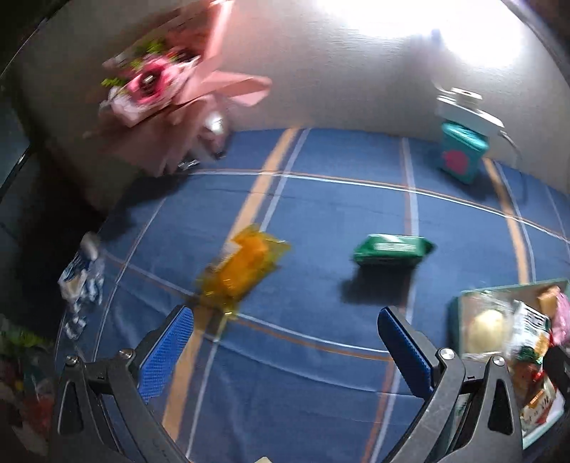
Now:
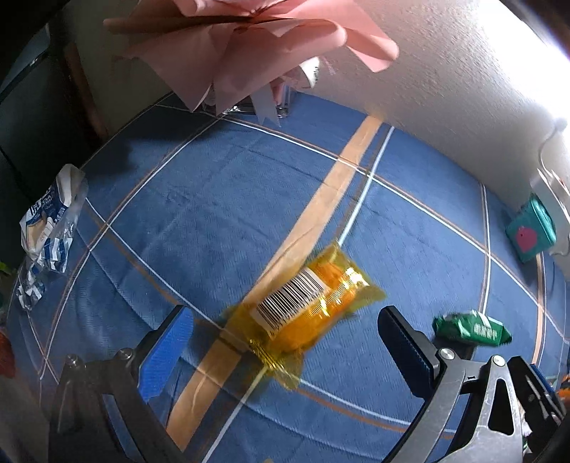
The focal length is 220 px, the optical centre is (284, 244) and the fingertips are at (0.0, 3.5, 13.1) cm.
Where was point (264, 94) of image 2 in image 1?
[199, 150]
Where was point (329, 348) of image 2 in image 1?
[264, 292]
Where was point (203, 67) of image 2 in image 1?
[153, 148]
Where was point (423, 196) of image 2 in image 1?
[334, 171]
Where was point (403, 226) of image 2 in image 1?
[314, 199]
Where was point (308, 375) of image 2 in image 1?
[250, 312]
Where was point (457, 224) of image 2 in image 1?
[370, 179]
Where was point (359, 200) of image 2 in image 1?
[274, 194]
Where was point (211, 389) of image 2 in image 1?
[198, 339]
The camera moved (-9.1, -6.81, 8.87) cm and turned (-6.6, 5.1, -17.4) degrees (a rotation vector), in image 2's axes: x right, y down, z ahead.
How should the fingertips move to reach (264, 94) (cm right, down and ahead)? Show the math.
Same point in image 1: (199, 150)
Lens distortion: too large to triangulate
Depth: about 21.5 cm
Right of the camera: about -2.3 cm
Down from the camera: about -17.8 cm
From the fingertips = (right, down, depth) - fingertips = (-2.3, -17.8, 21.5) - (0.0, 3.5, 13.1) = (-2.3, -21.3, 8.4) cm
If I closed now, would that point be between the fingertips? no
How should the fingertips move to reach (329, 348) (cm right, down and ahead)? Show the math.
Same point in image 1: (264, 292)
Lens distortion: small
Without the rotation = (264, 292) rotated by (6.6, -5.1, 17.4) degrees = (235, 256)
Disparity in x = 235 - 329 = -94 px
Pixels from centre = 235 - 284 = -49 px
Depth = (focal length * move right - pixels from centre * move ahead) / disparity = (220 * (-9.1) - (-49) * 8.87) / (-94) = (-2002 - (-434.63)) / (-94) = -1567.37 / (-94) = 16.7 cm
Right of the camera: about 3.8 cm
Down from the camera: about 8.7 cm
From the fingertips = (right, down, depth) - fingertips = (3.8, 8.7, 16.7) - (0.0, 3.5, 13.1) = (3.8, 5.2, 3.6) cm
If I closed now, would that point be between the fingertips? no
